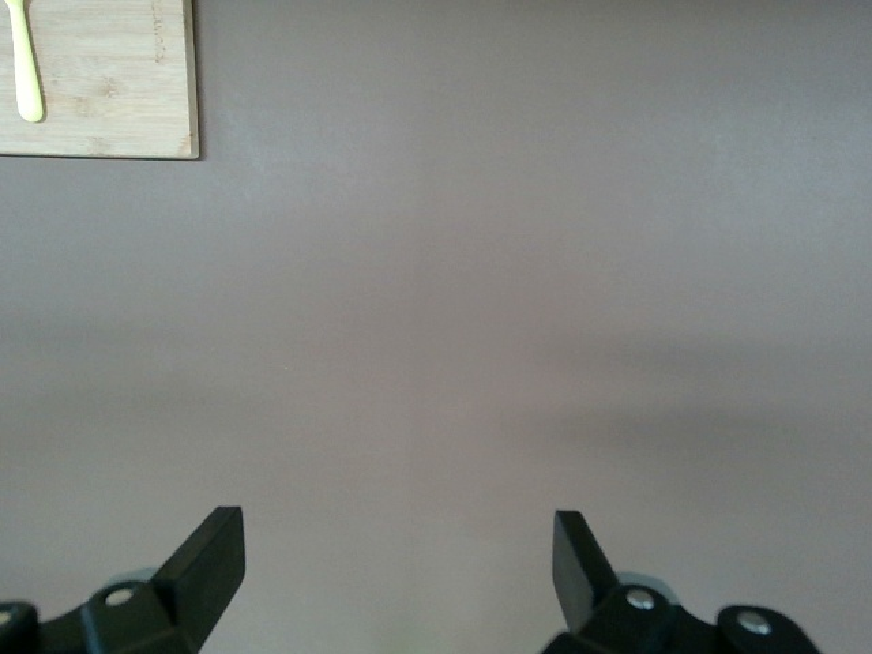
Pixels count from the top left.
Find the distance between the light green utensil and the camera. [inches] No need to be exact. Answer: 21 inches
